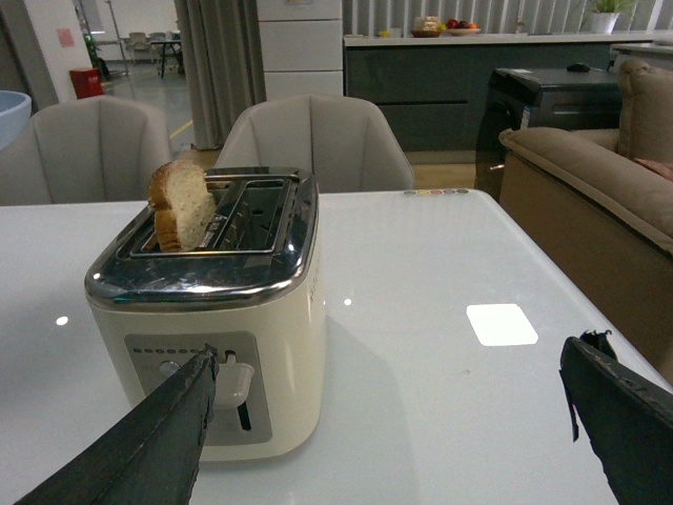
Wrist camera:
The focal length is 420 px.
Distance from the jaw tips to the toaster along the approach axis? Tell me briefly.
Estimated 131 mm.
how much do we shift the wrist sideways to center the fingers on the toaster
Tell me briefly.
For the toaster: 66 mm to the left.
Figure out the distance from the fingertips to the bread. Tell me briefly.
291 mm from the fingertips.
